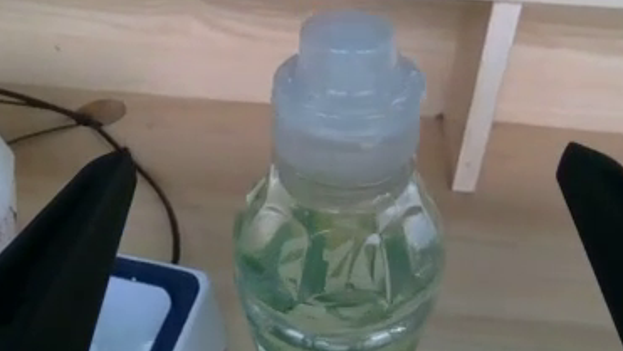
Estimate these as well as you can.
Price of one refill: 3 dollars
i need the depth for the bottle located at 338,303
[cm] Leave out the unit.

15.2

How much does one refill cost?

3 dollars

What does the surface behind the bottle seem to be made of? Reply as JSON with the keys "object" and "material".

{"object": "surface behind the bottle", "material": "wood"}

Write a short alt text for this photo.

A clear bottle of pale green liquid stands between two black gripper fingers.

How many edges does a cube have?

12 edges

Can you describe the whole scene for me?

A see-through bottle with a pale cap stands in the middle, with a black gripper finger on either side. Behind it are light wooden surfaces and an upright wooden piece. On the left there is a dark cable and part of a white and dark blue object.

